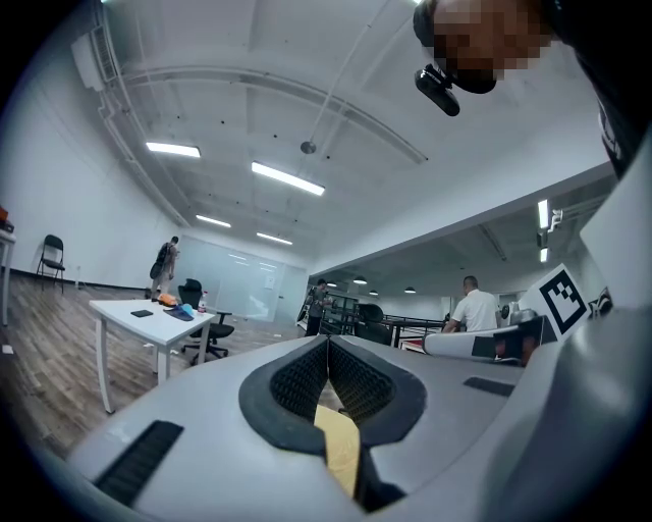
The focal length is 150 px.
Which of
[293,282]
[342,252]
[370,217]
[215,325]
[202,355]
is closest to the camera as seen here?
[202,355]

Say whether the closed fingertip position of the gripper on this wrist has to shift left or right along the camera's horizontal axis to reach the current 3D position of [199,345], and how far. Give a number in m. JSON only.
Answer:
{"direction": "left", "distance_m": 1.833}

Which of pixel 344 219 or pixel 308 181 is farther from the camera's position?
pixel 344 219

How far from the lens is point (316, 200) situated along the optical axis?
13.450ft

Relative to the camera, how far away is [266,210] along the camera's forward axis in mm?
4971

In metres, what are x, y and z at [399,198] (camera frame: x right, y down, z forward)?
(1.284, -1.097, 2.455)

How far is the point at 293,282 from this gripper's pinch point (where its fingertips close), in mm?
6241

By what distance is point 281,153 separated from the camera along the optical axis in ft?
8.895

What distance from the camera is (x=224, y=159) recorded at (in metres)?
2.872

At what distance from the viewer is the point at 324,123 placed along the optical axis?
200.8 centimetres

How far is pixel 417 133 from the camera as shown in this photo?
5.545 ft

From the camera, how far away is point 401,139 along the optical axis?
69.28 inches

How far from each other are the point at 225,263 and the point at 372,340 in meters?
5.907

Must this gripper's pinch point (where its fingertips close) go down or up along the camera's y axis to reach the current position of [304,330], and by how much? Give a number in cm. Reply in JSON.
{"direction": "down", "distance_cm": 245.9}

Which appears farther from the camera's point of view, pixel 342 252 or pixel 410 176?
pixel 342 252

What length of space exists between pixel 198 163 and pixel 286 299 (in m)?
5.313

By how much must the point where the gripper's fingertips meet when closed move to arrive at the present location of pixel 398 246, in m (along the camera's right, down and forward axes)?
(1.156, -0.286, 2.242)

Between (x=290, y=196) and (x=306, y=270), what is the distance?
10.851 feet

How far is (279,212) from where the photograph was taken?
4.973 metres

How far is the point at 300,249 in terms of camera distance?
6.578 m

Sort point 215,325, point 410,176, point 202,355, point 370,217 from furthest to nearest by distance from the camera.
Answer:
point 370,217 > point 410,176 > point 215,325 > point 202,355

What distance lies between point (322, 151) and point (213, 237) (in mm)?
5307

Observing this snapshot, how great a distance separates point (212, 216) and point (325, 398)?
6.852 metres

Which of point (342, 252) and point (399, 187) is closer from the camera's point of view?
point (399, 187)

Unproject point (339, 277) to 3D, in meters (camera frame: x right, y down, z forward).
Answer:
(0.615, 0.823, 7.266)

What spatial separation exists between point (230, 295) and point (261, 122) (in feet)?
17.369

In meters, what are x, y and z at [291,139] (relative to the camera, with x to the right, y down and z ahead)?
(-0.642, -2.236, 2.369)
